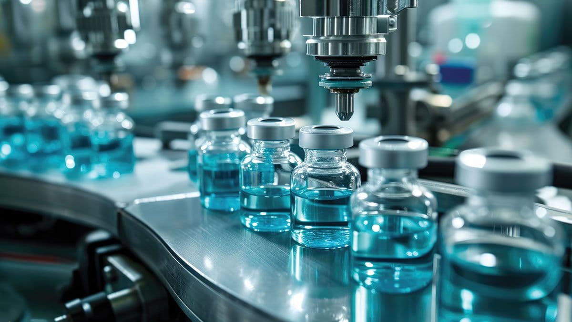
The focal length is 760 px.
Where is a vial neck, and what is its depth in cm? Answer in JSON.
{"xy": [503, 200], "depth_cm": 17.8}
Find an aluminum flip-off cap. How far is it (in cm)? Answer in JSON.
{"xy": [503, 170], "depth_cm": 16.9}
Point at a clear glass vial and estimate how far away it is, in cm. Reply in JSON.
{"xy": [393, 217], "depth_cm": 20.0}
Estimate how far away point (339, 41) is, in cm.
21.8
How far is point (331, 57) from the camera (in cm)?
22.2
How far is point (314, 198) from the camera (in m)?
0.222
